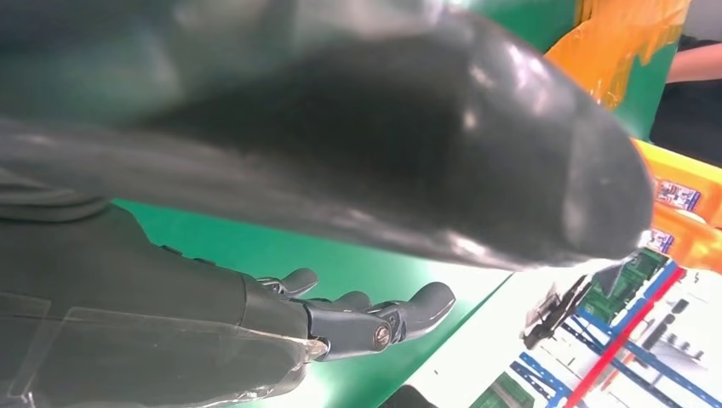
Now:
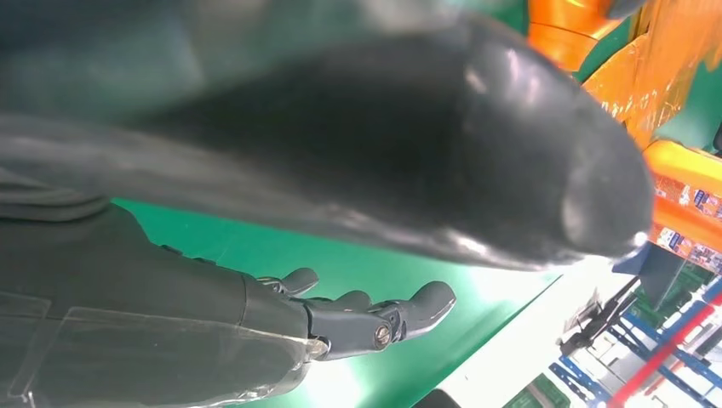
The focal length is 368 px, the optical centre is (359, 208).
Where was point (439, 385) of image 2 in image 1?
[408, 380]
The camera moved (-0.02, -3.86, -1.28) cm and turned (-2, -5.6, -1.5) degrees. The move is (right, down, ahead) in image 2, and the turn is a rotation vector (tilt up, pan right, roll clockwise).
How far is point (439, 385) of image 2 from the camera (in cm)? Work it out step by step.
Match in image 1: (408, 380)
Lens distortion: small
Without the rotation = (408, 380) rotated by (2, 5.6, 1.5) degrees = (440, 369)
Parallax in y = 369 - 385 = -16 px
Pixels from centre = 369 - 208 = 161 px
Depth = (focal length * move down - pixels from centre * move ahead) / parallax = (368 * (-3.86) - 161 * (-1.28)) / (-16) = (-1420.48 - (-206.08)) / (-16) = -1214.4 / (-16) = 75.9 cm
